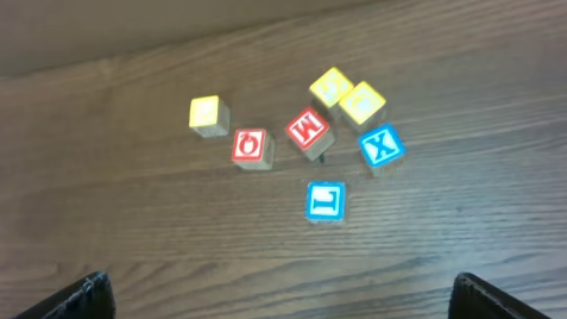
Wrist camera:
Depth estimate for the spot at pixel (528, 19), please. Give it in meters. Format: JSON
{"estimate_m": 0.340}
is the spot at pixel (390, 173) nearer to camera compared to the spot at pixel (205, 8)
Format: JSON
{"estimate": true}
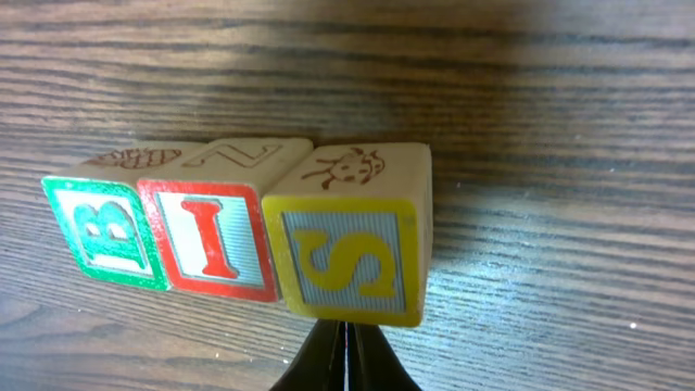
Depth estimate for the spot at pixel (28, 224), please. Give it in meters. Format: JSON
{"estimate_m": 0.144}
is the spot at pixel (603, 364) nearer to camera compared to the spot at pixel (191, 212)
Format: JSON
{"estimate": false}
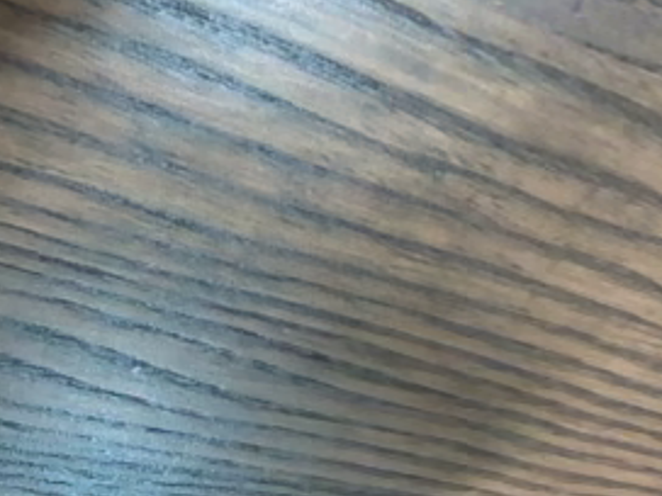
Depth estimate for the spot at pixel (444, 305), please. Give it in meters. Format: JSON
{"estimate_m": 0.113}
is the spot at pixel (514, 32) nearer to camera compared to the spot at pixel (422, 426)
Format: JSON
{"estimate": true}
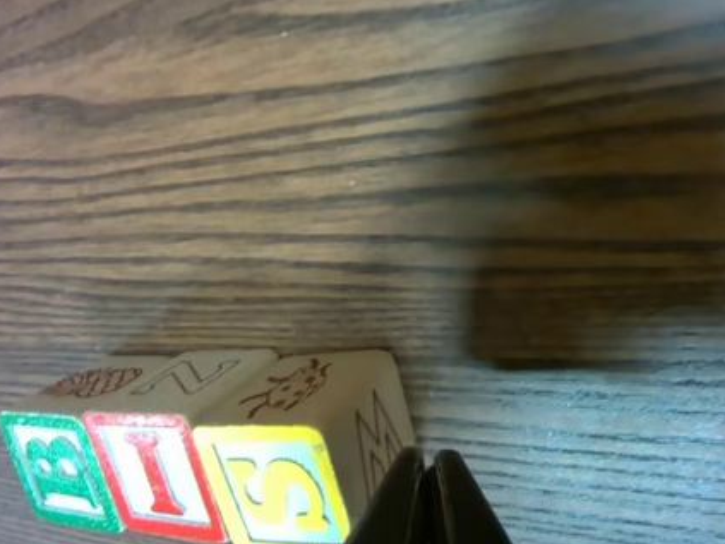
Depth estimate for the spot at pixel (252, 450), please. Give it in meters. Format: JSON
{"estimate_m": 0.102}
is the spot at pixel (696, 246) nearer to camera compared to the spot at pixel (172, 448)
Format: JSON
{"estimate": true}
